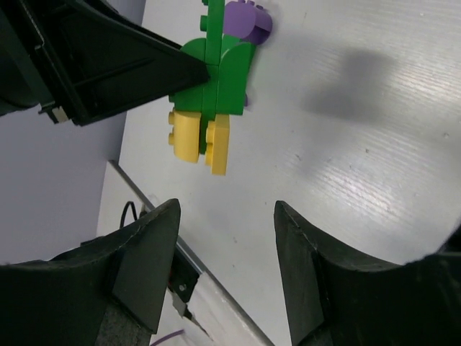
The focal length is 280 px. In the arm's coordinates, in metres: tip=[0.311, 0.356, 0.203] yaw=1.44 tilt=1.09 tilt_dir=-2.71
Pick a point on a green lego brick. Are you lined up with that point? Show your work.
Green lego brick: pixel (235, 61)
Spot straight below the gripper: (364, 186)
Error right in the picture ≈ -0.022 m
Error up in the picture ≈ 0.088 m
Picture right, in the arm's axes = (cos(yaw), sin(yaw)) = (cos(1.44), sin(1.44)) = (0.130, 0.991)
Picture up, in the arm's axes = (-sin(yaw), cos(yaw)) = (-0.991, 0.130)
Move = error right · picture right + error up · picture up = -0.022 · (0.130, 0.991) + 0.088 · (-0.991, 0.130) = (-0.090, -0.010) m
Target = tip + move = (0.311, 0.356) + (-0.090, -0.010) = (0.221, 0.346) m
Distance to move = √((-0.090)² + (-0.010)²) = 0.091 m
Lined up (within 0.02 m)? 0.091 ≥ 0.02, so no
